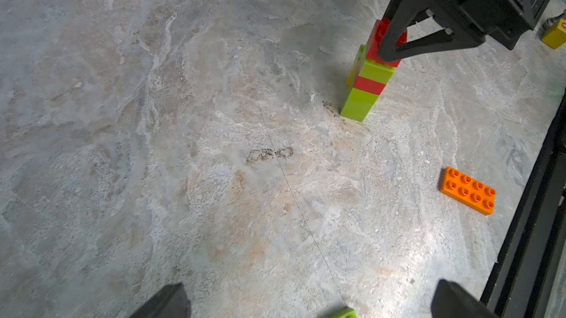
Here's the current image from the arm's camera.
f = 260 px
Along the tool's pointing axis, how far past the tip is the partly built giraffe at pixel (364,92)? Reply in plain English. About 22.6 cm.
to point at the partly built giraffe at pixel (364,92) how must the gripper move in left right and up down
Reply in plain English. Shift 6.3 cm right and 0.8 cm up.
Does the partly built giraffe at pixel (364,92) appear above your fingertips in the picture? Yes.
